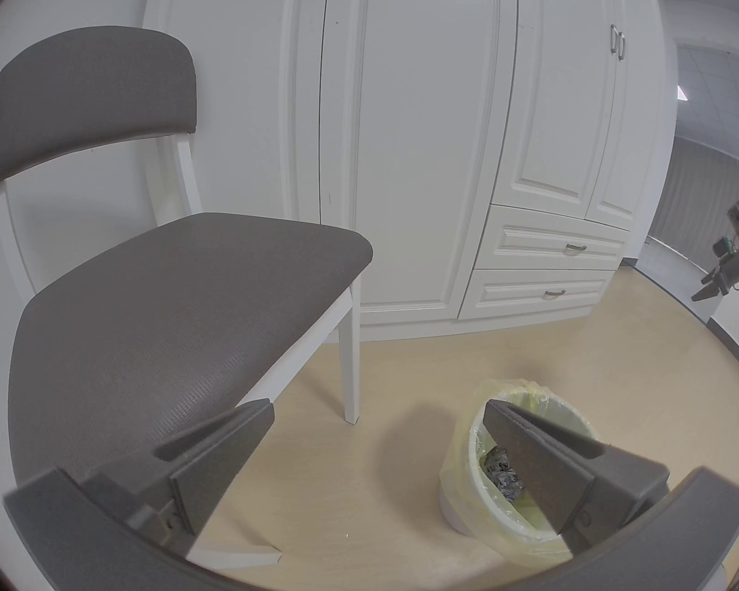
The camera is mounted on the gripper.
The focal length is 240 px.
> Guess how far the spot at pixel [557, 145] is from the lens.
Estimated at 426 millimetres.
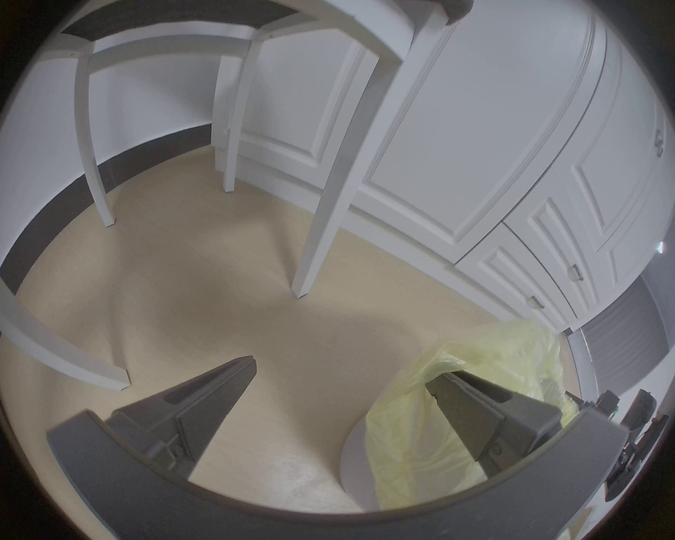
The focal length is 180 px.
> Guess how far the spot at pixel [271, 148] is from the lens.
Estimated at 383 millimetres.
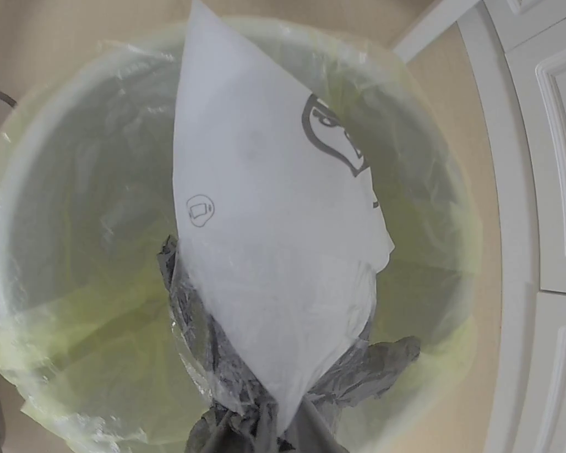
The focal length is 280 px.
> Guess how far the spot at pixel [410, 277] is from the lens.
Estimated at 154 millimetres.
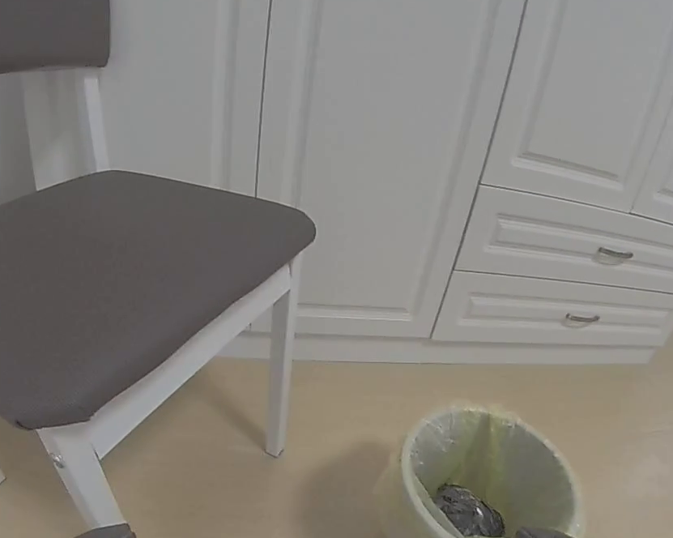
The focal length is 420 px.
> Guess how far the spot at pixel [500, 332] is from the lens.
Estimated at 952 millimetres.
